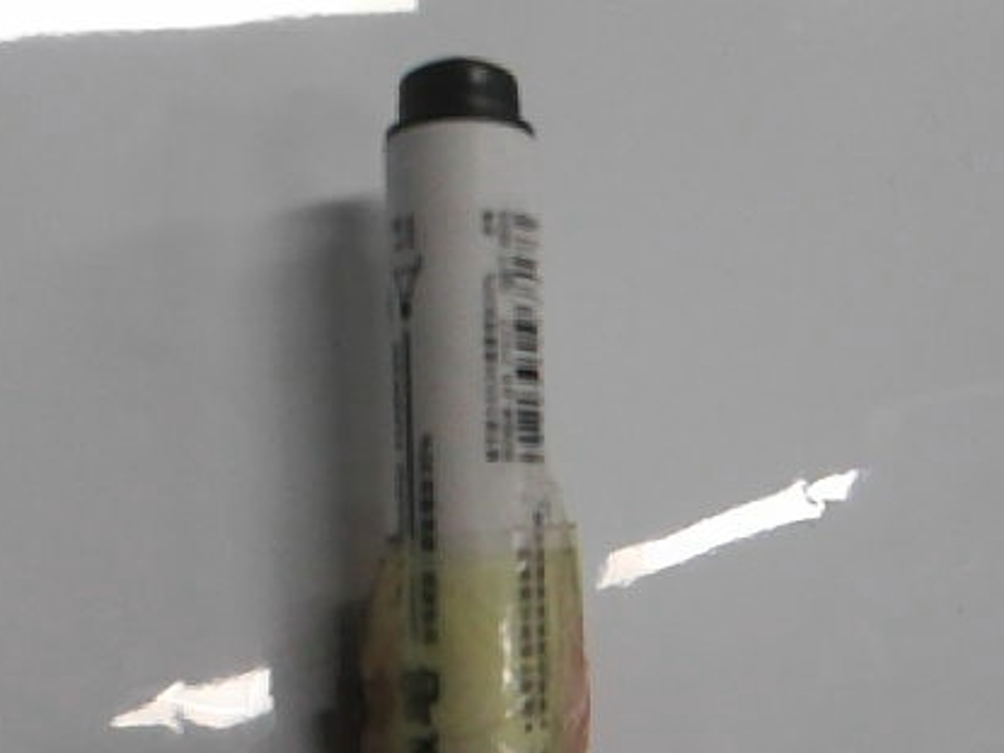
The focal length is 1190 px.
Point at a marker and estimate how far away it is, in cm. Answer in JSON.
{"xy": [475, 669], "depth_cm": 12.0}
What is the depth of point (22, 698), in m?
0.118
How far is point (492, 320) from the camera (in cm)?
12.3
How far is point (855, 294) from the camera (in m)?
0.173
